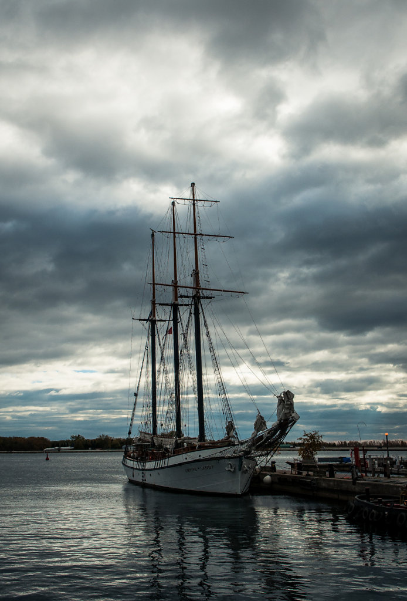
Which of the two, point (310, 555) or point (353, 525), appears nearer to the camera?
point (310, 555)

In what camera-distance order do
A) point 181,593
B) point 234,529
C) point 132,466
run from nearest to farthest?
point 181,593 → point 234,529 → point 132,466

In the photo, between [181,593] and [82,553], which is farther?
[82,553]

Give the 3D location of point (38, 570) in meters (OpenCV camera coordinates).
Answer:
(-8.15, 13.30, 25.41)

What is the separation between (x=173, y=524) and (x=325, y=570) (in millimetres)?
15410

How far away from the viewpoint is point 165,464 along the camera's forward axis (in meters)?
59.3

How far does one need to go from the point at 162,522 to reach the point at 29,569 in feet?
47.0

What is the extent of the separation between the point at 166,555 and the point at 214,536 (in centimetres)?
555

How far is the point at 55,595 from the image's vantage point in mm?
21250

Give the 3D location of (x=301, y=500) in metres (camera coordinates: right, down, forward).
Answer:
(9.92, 20.28, 52.28)

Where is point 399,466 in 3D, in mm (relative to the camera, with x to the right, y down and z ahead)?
(26224, 22147, 68812)

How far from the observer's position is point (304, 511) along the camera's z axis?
44.1 metres

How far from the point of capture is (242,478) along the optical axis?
49531 mm

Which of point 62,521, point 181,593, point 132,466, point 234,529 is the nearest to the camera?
point 181,593

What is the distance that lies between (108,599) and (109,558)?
24.8ft

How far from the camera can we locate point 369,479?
152 ft

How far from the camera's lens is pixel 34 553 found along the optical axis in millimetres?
29156

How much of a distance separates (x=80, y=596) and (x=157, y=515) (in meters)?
22.0

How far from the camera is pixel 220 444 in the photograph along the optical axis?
5125cm

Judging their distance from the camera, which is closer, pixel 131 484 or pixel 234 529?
pixel 234 529

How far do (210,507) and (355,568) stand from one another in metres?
21.4

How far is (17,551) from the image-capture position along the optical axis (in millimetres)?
29938

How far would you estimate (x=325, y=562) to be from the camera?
25719 millimetres
